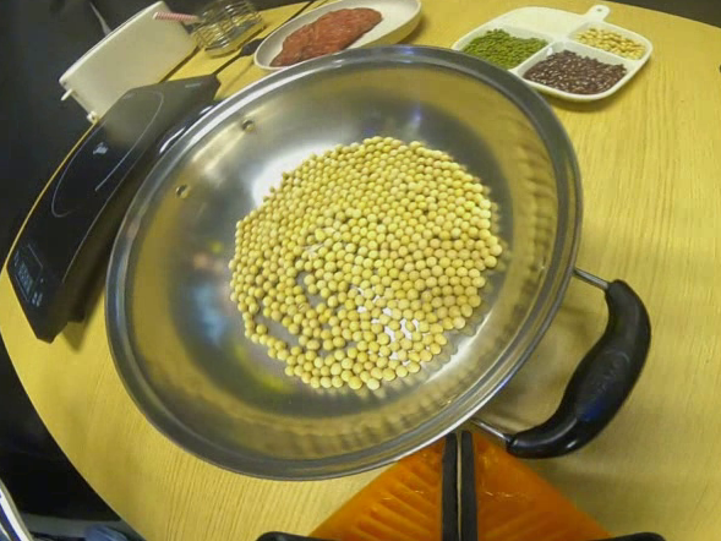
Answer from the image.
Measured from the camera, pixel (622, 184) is 20 centimeters away.
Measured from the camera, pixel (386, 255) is 21 centimeters away.
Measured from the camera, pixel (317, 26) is 39 centimeters away.
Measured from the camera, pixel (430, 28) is 37 centimeters away.
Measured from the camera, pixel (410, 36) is 37 centimeters away.
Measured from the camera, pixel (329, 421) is 17 centimeters away.
